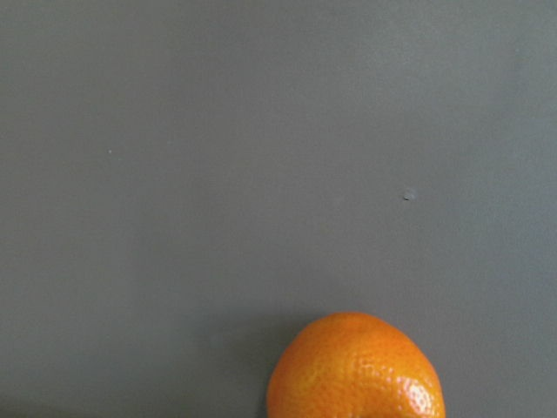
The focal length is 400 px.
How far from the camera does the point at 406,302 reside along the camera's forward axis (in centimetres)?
20.0

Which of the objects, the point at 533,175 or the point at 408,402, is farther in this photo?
the point at 533,175

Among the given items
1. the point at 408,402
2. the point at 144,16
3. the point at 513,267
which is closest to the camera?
the point at 408,402

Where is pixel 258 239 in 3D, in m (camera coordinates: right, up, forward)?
(-0.011, -0.016, 0.209)

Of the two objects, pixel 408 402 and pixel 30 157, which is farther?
pixel 30 157

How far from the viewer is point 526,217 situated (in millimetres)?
198

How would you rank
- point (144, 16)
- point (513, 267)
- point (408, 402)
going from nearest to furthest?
1. point (408, 402)
2. point (513, 267)
3. point (144, 16)

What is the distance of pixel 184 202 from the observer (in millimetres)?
213

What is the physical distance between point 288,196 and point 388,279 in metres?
0.066

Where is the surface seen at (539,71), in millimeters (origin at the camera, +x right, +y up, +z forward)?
(130, 68, 201)

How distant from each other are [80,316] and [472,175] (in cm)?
21.6

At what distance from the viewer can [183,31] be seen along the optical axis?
21.9 centimetres

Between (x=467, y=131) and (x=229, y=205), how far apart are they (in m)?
0.127

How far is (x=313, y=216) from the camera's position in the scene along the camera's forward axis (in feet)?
0.679

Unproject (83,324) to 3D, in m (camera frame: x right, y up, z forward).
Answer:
(-0.105, -0.062, 0.215)

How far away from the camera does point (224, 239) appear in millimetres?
210

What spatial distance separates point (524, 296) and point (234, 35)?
199 millimetres

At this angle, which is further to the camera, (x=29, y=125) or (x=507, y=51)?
(x=29, y=125)

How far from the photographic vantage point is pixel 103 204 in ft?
0.713

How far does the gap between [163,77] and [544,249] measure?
214 millimetres

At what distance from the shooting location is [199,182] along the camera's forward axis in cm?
21.3

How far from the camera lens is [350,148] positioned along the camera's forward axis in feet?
0.680

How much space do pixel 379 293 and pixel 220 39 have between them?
0.157 meters
